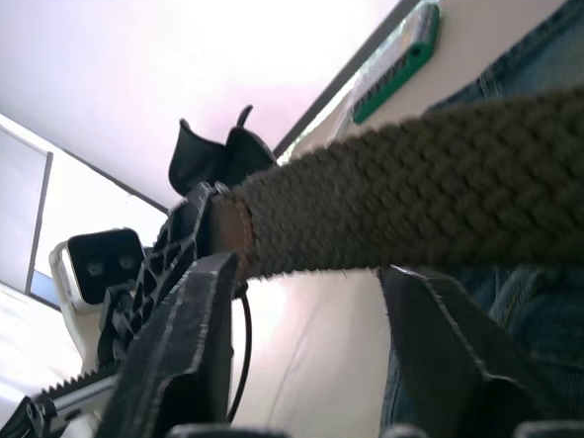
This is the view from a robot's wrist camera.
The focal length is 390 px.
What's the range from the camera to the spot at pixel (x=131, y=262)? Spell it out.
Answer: two hundred twelve millimetres
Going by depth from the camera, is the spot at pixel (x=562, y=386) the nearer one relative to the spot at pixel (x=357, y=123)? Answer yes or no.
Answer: yes
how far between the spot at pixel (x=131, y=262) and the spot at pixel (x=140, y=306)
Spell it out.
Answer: fifty-four millimetres
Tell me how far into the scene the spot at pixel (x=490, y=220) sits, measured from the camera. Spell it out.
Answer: sixty-eight millimetres
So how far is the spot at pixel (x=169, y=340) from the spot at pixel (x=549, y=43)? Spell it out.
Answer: three hundred three millimetres
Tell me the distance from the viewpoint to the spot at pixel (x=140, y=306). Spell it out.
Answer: one hundred sixty-five millimetres
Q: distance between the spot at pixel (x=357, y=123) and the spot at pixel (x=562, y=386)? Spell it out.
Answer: four hundred eighty-eight millimetres
